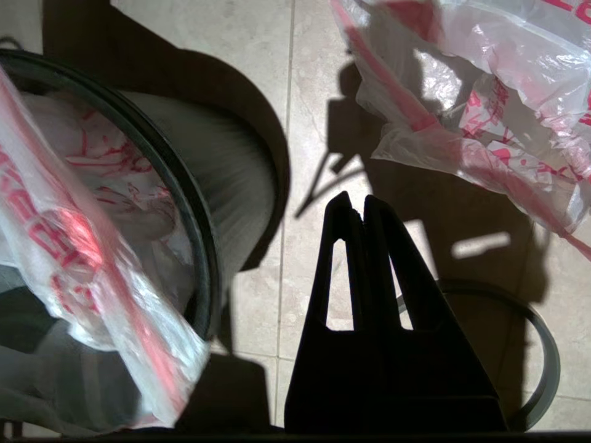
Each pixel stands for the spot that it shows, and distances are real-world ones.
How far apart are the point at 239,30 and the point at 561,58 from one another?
36.2 cm

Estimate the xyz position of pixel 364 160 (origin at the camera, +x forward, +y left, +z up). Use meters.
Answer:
(0.468, -0.083, 0.073)

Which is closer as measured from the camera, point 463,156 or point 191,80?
point 463,156

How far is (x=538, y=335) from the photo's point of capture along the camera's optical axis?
0.484 meters

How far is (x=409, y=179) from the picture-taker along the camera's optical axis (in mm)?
463

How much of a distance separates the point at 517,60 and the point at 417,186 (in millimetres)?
273

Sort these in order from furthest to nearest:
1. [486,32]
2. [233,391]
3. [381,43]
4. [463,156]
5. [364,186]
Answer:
[233,391]
[364,186]
[381,43]
[463,156]
[486,32]

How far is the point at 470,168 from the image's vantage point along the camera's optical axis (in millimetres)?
299

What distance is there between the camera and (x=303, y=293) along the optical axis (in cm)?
53.7

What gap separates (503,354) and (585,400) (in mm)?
133

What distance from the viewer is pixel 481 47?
207 millimetres

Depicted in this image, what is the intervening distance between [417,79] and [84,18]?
1.313 ft

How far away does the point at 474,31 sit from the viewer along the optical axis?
0.209 metres

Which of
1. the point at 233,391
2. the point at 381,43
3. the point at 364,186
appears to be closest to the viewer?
the point at 381,43

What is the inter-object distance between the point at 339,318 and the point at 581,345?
1.039ft

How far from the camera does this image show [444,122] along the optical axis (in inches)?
14.97

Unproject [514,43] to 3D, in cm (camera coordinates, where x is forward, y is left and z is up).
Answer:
(19.5, -11.4, 9.3)

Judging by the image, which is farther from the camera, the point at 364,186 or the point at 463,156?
the point at 364,186

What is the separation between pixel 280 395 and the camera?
0.589 meters

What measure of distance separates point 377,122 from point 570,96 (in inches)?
10.78

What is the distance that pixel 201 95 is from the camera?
486 mm

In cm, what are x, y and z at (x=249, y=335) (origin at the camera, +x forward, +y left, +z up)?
(57.0, 6.6, -16.3)

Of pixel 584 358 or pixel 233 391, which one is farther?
pixel 233 391
